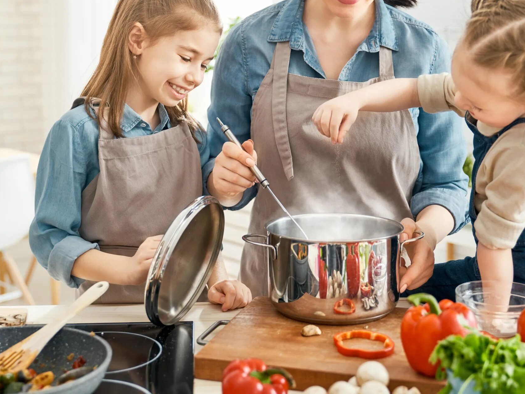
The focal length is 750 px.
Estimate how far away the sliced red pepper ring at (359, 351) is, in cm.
115.1
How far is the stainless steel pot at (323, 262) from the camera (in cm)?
122.4
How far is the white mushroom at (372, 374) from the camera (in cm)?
102.8
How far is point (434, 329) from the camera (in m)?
1.047
